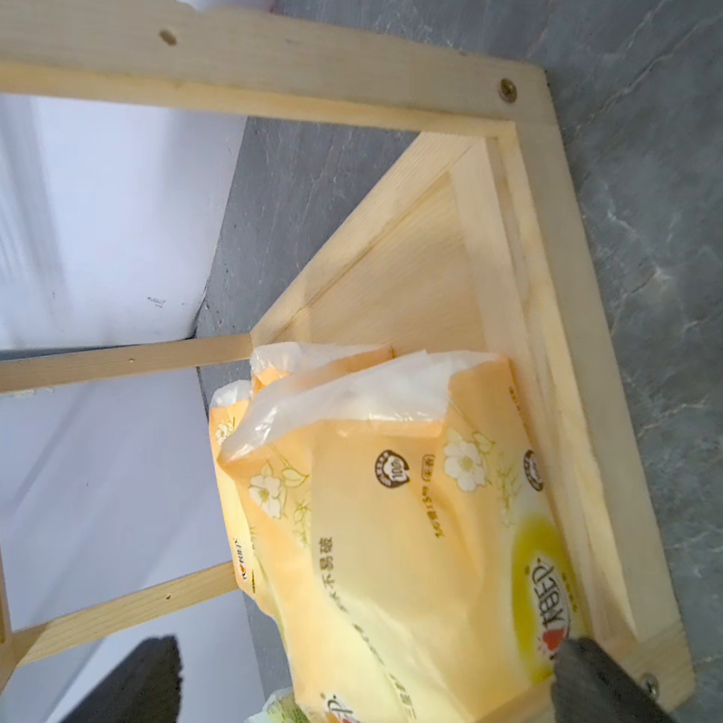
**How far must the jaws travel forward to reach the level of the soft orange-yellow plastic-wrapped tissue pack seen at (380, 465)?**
50 millimetres

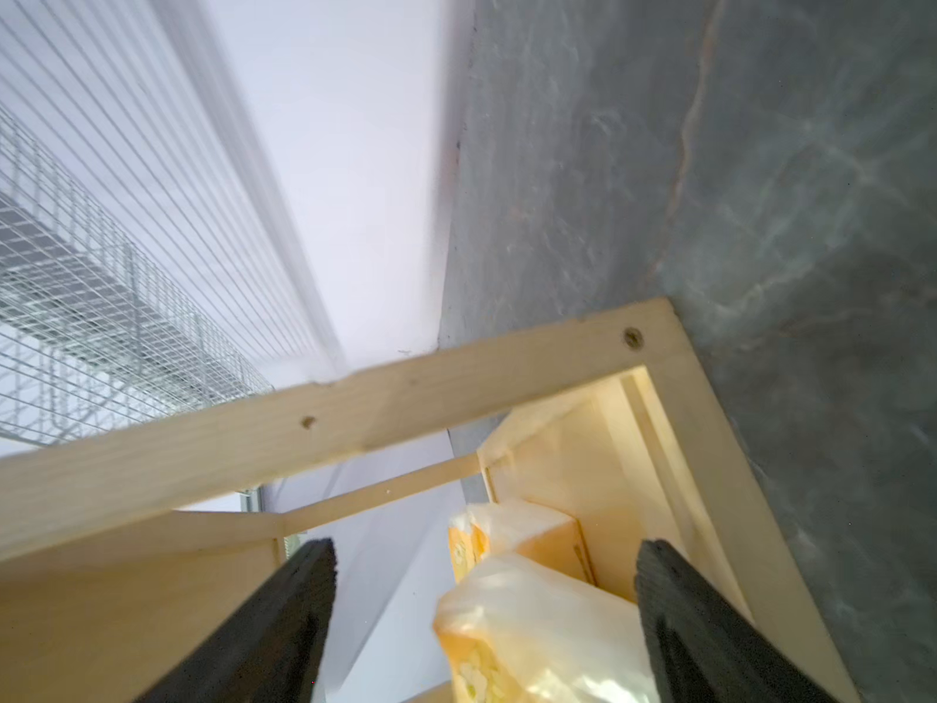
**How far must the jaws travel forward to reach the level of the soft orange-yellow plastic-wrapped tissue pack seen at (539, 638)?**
12 millimetres

